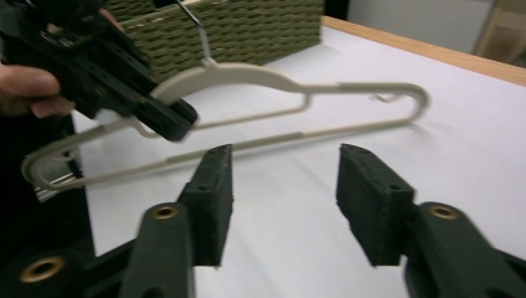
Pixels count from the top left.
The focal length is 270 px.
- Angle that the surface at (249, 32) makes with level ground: 90°
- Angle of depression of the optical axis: 41°
